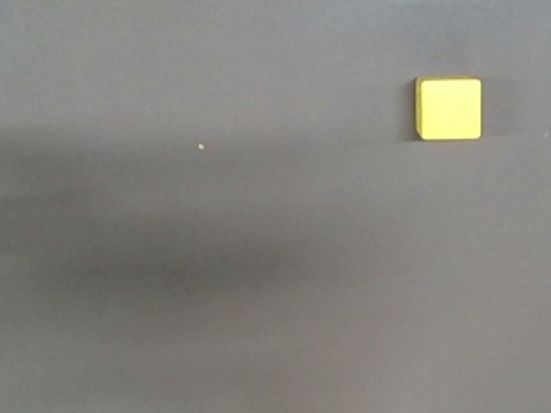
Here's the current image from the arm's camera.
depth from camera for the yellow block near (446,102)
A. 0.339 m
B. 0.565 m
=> B
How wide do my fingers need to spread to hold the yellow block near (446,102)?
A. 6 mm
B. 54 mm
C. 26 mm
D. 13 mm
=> B
